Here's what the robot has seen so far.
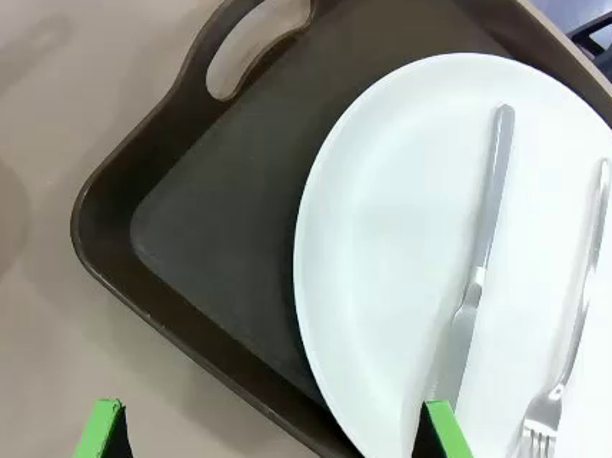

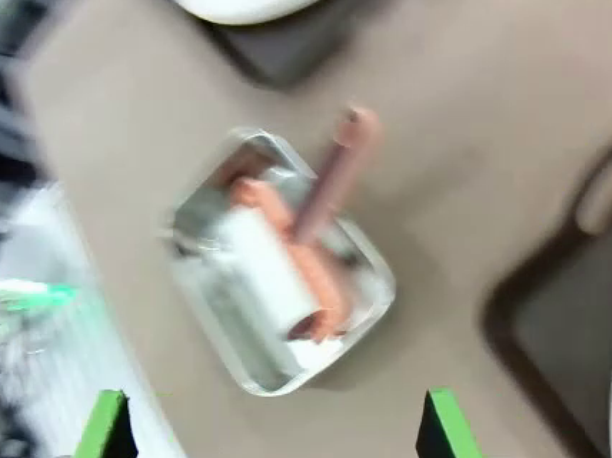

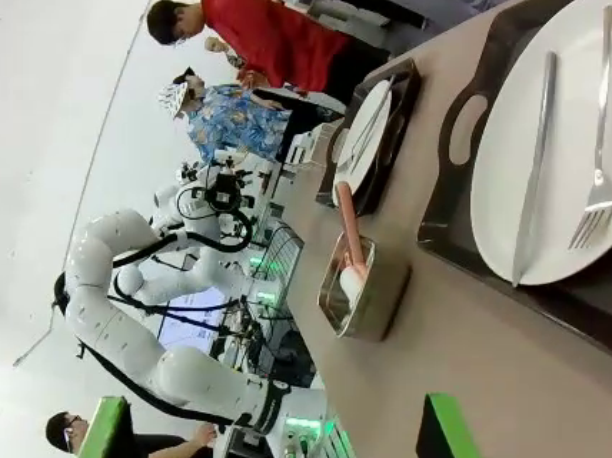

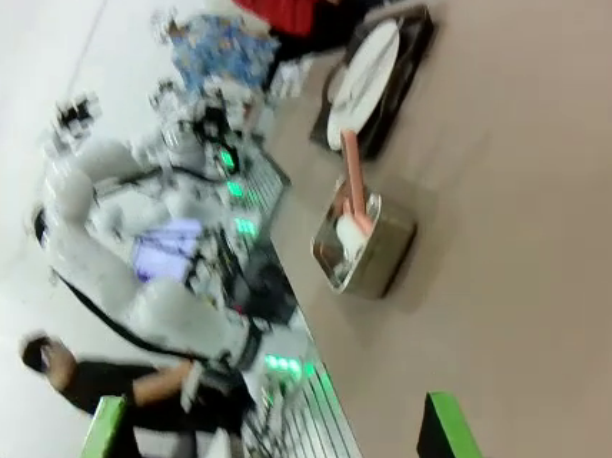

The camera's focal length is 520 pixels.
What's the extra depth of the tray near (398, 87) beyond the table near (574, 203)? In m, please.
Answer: roughly 0.404 meters
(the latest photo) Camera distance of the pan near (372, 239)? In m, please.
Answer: roughly 0.569 meters
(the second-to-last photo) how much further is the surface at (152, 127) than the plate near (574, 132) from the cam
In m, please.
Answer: roughly 4.876 meters
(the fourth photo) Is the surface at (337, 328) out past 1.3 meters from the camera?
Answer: no
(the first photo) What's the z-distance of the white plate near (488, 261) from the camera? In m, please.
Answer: roughly 0.262 meters
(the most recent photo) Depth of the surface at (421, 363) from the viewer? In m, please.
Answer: roughly 0.487 meters
